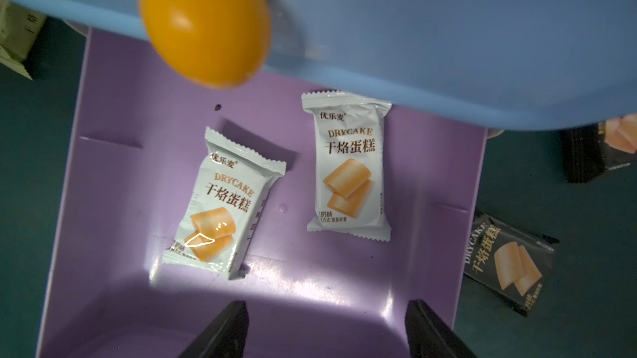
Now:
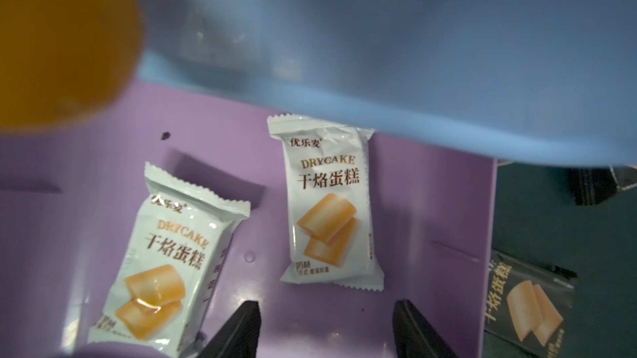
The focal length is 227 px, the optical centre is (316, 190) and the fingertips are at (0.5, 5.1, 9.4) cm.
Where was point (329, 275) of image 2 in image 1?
[347, 224]
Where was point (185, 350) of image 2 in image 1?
[233, 273]
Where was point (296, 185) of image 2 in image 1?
[323, 150]
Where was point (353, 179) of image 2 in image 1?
[370, 148]
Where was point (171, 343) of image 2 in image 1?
[224, 266]
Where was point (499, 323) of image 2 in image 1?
[485, 274]
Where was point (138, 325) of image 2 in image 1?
[200, 250]
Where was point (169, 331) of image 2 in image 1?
[223, 256]
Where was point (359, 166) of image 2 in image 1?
[375, 137]
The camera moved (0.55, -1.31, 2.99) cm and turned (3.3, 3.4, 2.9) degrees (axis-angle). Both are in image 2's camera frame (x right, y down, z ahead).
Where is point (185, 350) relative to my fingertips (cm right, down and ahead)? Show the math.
Same point in image 1: (233, 273)
Lens distortion: small
Without the rotation = (233, 273) rotated by (-3.3, -3.4, -2.9) degrees = (220, 295)
Disparity in y = 295 - 350 = -55 px
Pixels from centre = 295 - 190 = 105 px
Depth = (focal length · move down - pixels from centre · move ahead) / disparity = (227 · (-1.31) - 105 · 2.99) / (-55) = (-297.37 - 313.95) / (-55) = -611.32 / (-55) = 11.1 cm
Right of the camera ≈ -6.5 cm
Down from the camera ≈ 7.3 cm
From the fingertips = (right, down, depth) - fingertips = (-6.5, 7.3, 11.1) - (0.5, 5.1, 9.4) = (-7.0, 2.2, 1.7) cm
Between the fingers? no
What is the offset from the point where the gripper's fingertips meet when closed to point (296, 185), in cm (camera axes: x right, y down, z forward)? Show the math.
Same point in image 1: (323, 150)
Lens distortion: small, but non-square pixels can throw off triangulation
Depth by eye ≈ 12.6 cm
Right of the camera = (x - centre x) · depth / focal length = (296 - 316) · 12.6 / 227 = -1.1 cm
Down from the camera = (y - centre y) · depth / focal length = (185 - 190) · 12.6 / 227 = -0.3 cm
From the fingertips = (right, down, depth) - fingertips = (-1.1, -0.3, 12.6) - (0.5, 5.1, 9.4) = (-1.6, -5.4, 3.2) cm
Between the fingers? no
